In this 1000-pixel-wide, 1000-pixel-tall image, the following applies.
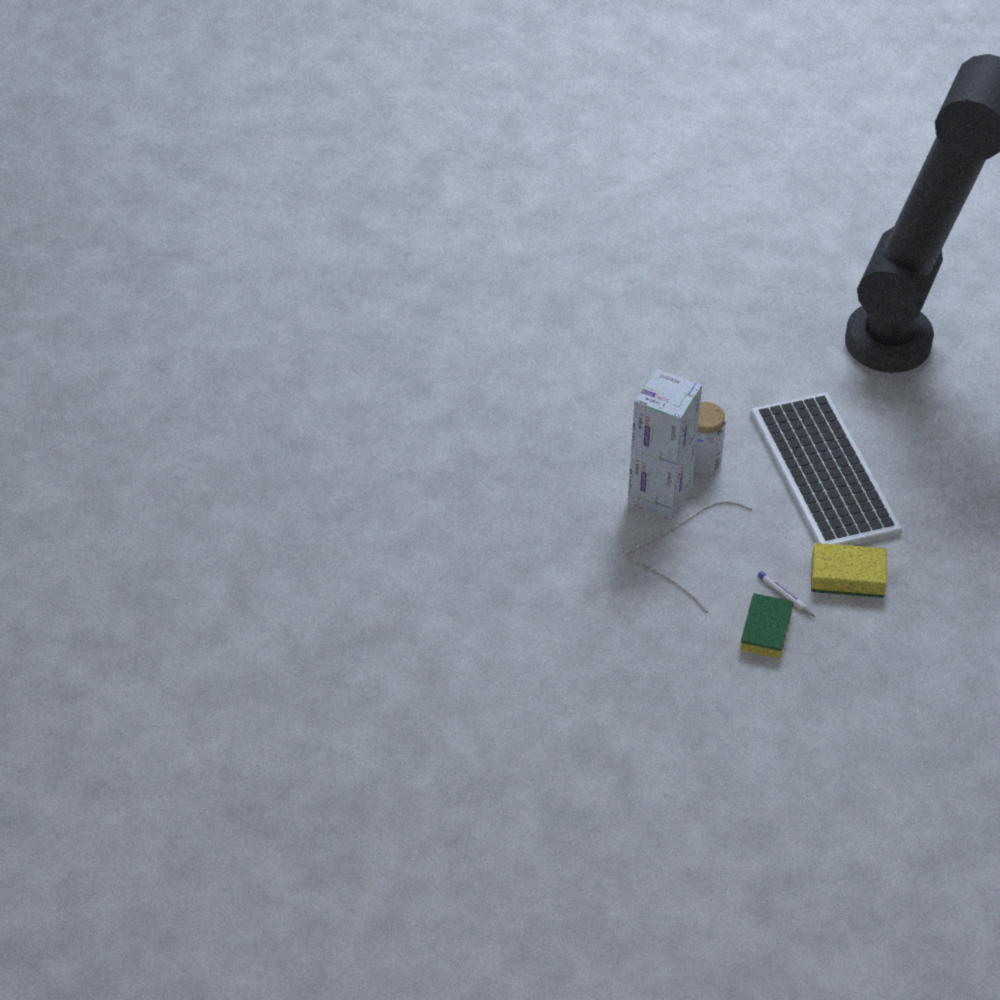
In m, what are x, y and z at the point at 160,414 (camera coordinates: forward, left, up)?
(3.703, 0.534, 0.134)

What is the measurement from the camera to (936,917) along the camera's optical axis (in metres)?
3.098

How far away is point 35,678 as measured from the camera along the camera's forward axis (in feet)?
11.005

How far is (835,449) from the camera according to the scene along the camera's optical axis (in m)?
3.641

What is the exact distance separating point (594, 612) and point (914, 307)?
72.1 centimetres

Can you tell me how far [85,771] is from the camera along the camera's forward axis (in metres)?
3.247

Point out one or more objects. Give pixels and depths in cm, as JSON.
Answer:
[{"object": "box", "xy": [663, 444], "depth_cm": 344.9}, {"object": "jar", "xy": [709, 438], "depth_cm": 356.0}]

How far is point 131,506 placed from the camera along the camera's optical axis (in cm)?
357.4

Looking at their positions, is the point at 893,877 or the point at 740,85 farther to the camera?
the point at 740,85

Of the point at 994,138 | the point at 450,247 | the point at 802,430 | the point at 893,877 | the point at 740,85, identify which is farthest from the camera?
the point at 740,85

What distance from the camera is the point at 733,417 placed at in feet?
12.157

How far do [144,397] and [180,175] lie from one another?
0.538 meters

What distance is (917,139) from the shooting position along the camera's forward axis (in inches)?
163.87

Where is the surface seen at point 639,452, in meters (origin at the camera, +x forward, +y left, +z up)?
(3.487, -0.206, 0.070)

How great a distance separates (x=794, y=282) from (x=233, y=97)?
108.1 cm

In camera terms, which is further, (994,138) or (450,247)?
(450,247)

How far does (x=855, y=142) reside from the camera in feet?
13.635

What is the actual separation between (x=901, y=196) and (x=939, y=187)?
564 mm
